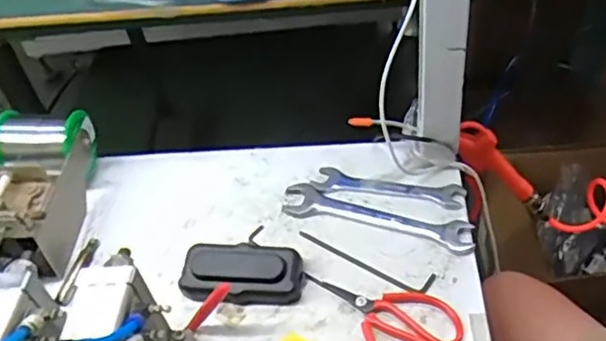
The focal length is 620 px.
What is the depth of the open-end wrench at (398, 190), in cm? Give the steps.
Edges: (311, 183), (464, 202)
Physical size parallel to the image plane ≈ 16.2 cm
Apparent size = sqrt((464 - 311)^2 + (202 - 183)^2) = 154 px
Depth = focal length * physical size / apparent size = 620 * 16.2 / 154 = 65.2 cm
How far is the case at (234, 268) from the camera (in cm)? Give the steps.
Edges: (180, 275), (303, 275)
Physical size parallel to the image plane ≈ 11.2 cm
Apparent size = 303 - 180 = 123 px
Depth = focal length * physical size / apparent size = 620 * 11.2 / 123 = 56.5 cm
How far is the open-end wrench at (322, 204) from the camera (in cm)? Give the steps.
Edges: (284, 197), (473, 238)
Physical size parallel to the image plane ≈ 19.5 cm
Apparent size = sqrt((473 - 284)^2 + (238 - 197)^2) = 193 px
Depth = focal length * physical size / apparent size = 620 * 19.5 / 193 = 62.6 cm
